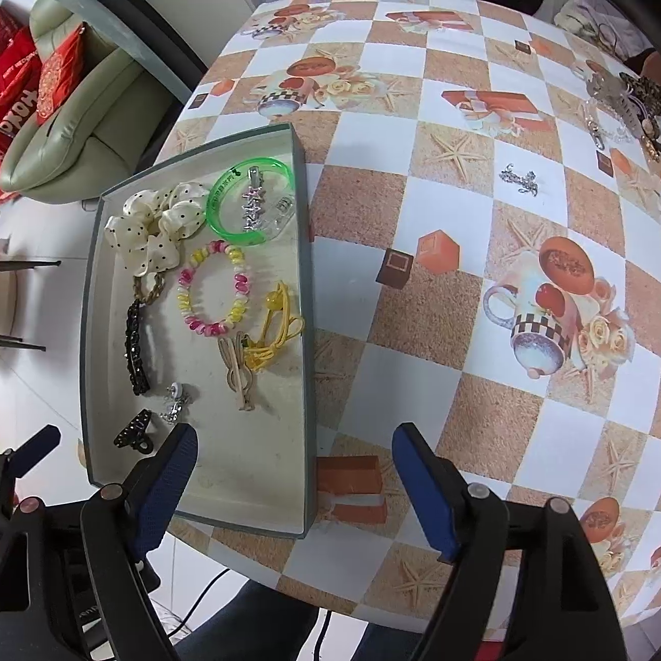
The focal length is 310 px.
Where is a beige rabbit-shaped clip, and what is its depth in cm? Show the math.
Position in the image: (241, 377)
Opposite edges: (230, 337), (247, 410)
Size in the image = √((247 - 230)² + (410 - 337)²) = 75 px
Physical size ≈ 5.4 cm
Depth = focal length × physical size / size in the image = 310 × 5.4 / 75 = 22.3 cm
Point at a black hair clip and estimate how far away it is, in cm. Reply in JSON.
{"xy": [133, 434], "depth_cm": 23.0}
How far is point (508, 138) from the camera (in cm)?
16.8
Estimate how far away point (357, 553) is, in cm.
19.0
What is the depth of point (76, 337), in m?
1.139
